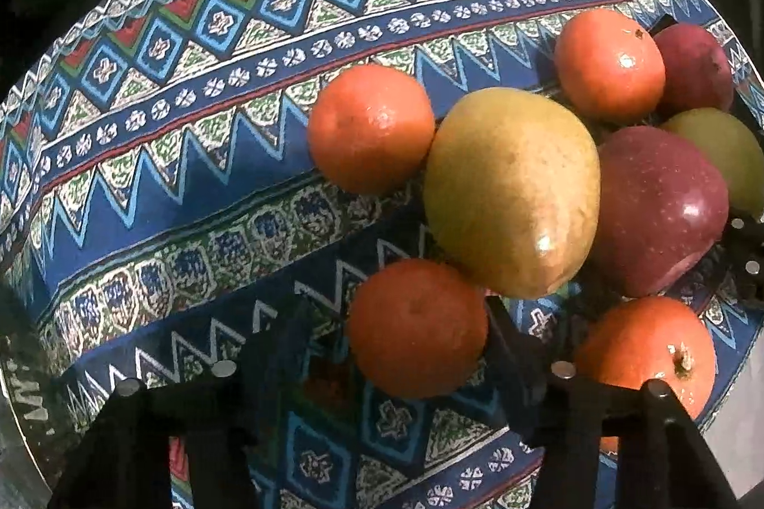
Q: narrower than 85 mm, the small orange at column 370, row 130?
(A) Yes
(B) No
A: A
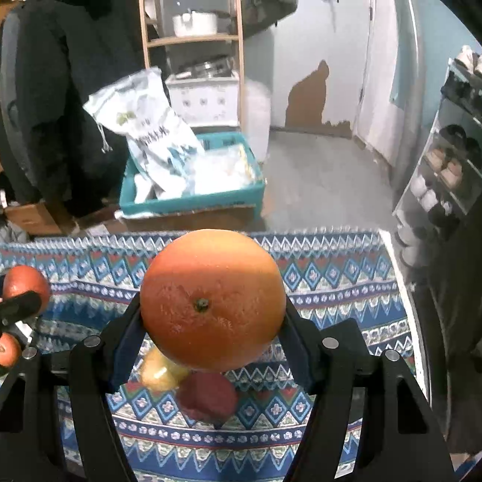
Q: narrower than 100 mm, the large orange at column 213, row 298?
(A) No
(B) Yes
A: B
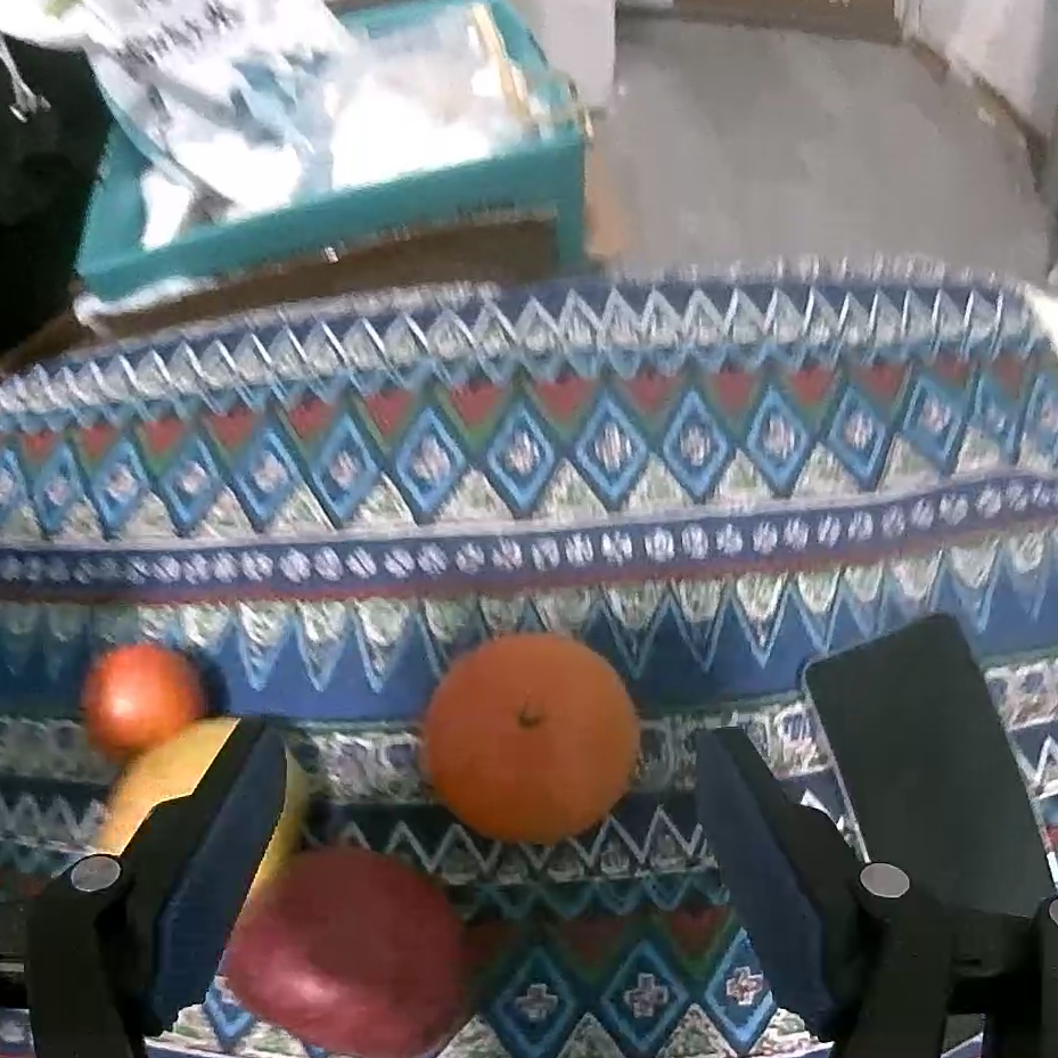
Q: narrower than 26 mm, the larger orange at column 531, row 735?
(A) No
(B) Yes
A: A
